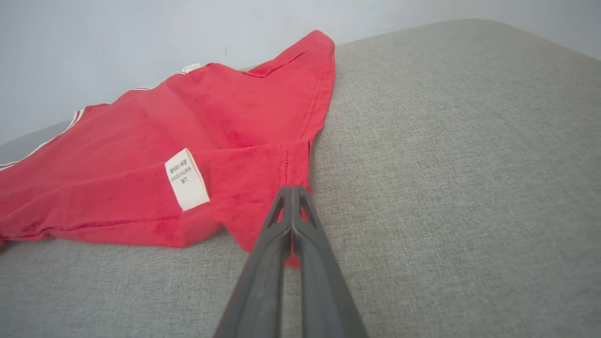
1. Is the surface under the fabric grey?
Yes, the surface under the fabric is grey.
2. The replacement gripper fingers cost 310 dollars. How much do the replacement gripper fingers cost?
The replacement gripper fingers cost 310 dollars.
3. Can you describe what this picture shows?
A gripper points toward a piece of red fabric with a white tag, which lies on a grey textured surface.
4. The label seen at <186, 180> length? Report lengths in millimeters.
34 millimetres
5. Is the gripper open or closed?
It looks closed.
